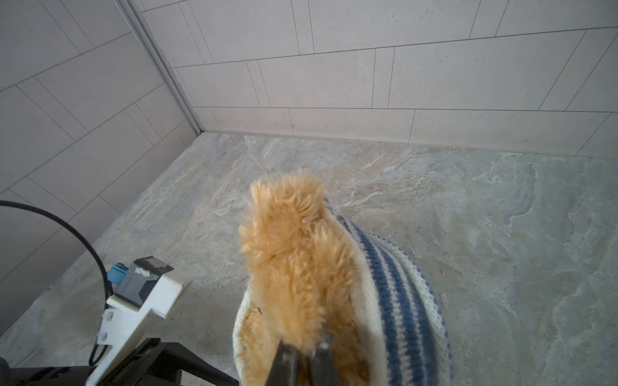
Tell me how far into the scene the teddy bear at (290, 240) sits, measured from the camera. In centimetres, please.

Roughly 9.7 cm.

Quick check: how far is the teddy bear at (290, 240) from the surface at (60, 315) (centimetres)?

62.5 cm or so.

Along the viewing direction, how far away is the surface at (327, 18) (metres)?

Maybe 0.448 m.

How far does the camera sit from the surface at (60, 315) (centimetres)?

Estimated at 44.5 cm.

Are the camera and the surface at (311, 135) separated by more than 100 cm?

No

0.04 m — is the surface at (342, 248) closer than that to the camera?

No

